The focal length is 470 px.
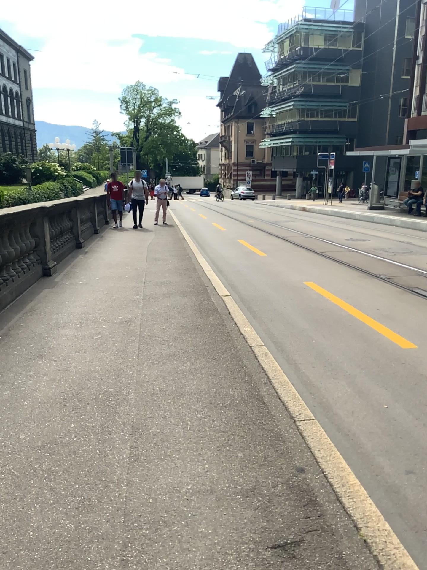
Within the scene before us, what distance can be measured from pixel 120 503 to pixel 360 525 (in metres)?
1.07

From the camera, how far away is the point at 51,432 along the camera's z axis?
9.04ft

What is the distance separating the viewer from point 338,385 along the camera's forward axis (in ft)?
12.2

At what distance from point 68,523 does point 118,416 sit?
955 mm

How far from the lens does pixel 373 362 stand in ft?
13.9

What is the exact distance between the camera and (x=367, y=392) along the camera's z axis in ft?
11.8

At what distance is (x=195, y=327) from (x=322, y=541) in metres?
3.02

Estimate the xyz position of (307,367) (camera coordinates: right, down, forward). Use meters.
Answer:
(0.82, 0.77, 4.08)

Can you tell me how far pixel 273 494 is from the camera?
7.32ft

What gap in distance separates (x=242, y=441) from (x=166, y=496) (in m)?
0.63

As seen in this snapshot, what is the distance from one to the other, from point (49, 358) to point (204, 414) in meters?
1.63

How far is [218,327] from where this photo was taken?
4.87 m

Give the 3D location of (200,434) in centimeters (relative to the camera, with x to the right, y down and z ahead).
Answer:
(-7, 91, 277)

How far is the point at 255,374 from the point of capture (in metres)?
3.68

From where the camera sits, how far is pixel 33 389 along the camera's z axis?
332cm

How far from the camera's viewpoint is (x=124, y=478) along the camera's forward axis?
233 centimetres

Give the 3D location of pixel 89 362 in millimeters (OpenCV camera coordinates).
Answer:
(-1008, 686, 3844)

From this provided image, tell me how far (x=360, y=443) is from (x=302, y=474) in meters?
0.66
